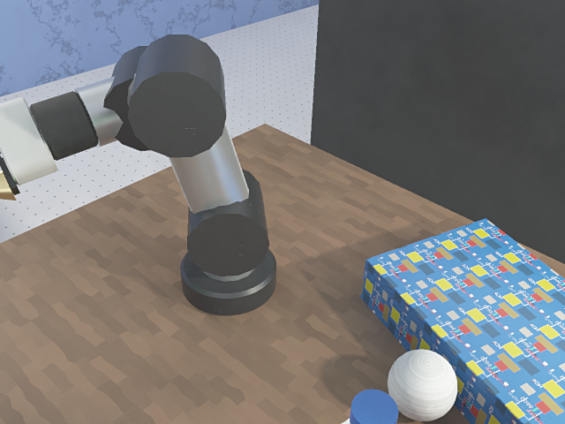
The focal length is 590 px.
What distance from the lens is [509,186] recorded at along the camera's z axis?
3.083ft

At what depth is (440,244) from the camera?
69.3 centimetres

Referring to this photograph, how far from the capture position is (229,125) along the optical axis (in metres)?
2.599

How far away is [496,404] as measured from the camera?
520 mm

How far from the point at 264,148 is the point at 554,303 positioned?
0.535 m

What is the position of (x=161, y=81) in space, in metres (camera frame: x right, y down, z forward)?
(-0.104, -0.112, 0.510)

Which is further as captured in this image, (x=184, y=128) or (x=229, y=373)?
(x=229, y=373)

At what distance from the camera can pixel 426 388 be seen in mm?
528

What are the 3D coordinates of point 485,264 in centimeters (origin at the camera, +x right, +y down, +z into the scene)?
(23.4, 6.1, 66.4)

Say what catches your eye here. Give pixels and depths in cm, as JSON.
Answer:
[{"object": "ball", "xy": [422, 385], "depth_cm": 52.9}]

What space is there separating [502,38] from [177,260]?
56.4 centimetres

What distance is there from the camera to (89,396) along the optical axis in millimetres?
584

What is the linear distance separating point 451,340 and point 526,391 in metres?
0.082

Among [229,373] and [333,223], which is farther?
[333,223]

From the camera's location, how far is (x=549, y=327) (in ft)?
1.925

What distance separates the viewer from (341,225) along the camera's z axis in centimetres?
82.1

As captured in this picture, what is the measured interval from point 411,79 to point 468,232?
37.0 centimetres

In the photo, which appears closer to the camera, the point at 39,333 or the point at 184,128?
the point at 184,128
